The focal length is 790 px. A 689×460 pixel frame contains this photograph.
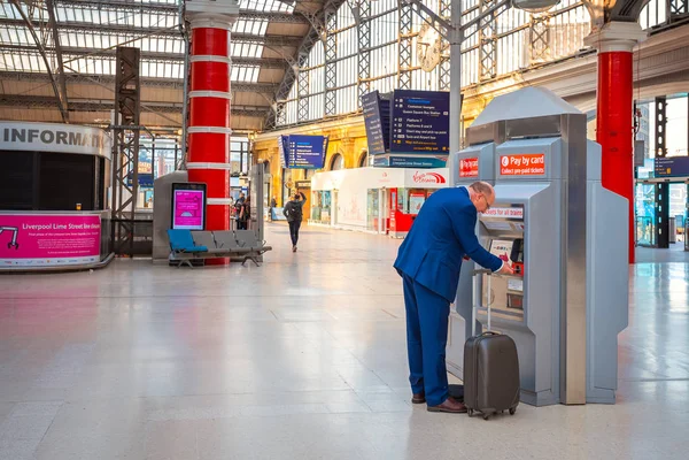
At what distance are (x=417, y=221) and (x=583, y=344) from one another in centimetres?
144

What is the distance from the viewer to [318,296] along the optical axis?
38.5 feet

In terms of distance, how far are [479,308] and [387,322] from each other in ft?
11.7

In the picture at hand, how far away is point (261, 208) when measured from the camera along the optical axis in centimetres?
1866

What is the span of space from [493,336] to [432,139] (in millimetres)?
16773

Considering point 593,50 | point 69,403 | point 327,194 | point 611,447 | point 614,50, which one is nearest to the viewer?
point 611,447

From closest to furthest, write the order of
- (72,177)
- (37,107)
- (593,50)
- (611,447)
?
(611,447) → (72,177) → (593,50) → (37,107)

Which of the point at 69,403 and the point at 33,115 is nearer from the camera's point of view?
the point at 69,403

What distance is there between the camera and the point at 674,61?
2123cm

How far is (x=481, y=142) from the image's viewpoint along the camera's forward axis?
19.4ft

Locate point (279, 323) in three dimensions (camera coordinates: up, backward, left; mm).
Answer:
(-1052, -8930, 729)

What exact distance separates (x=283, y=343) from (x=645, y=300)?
6.29 metres

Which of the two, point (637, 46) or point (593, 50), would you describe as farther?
point (593, 50)

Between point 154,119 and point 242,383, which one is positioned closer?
point 242,383

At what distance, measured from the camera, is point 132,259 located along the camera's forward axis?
1853cm

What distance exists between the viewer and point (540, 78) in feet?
95.5

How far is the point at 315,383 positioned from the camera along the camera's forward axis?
596cm

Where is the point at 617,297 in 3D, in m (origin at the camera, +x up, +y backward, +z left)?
(-0.47, -5.54, -1.90)

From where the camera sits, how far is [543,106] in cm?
554

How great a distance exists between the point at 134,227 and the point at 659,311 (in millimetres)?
12480

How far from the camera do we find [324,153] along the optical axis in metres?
47.8

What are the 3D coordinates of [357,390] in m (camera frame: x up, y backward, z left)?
(-1.16, -5.75, -0.10)

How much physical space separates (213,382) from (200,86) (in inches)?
479
